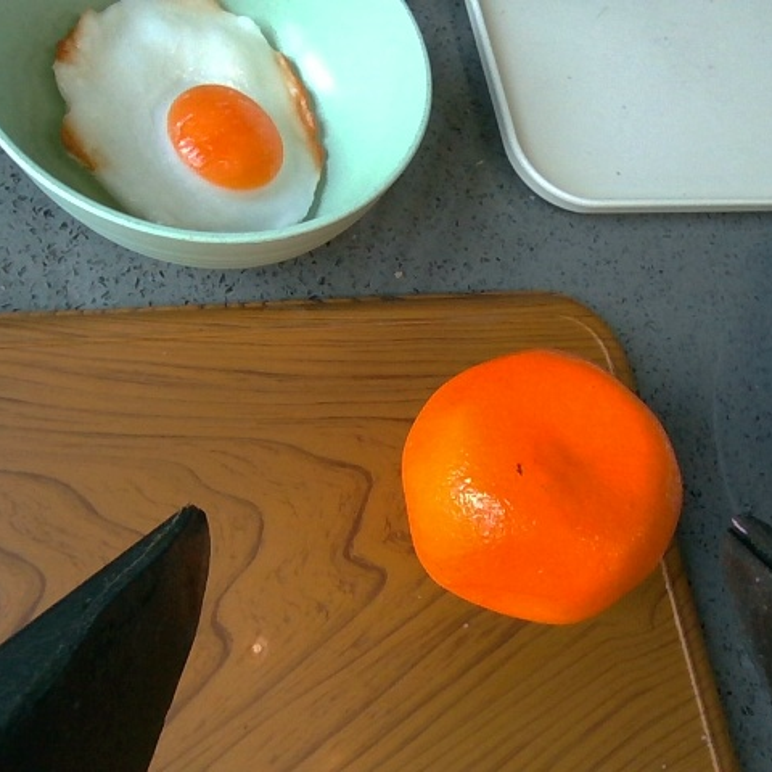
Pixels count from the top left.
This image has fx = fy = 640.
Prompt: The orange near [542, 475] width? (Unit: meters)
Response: Around 0.070 meters

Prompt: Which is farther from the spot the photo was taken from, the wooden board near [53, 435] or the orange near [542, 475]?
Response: The wooden board

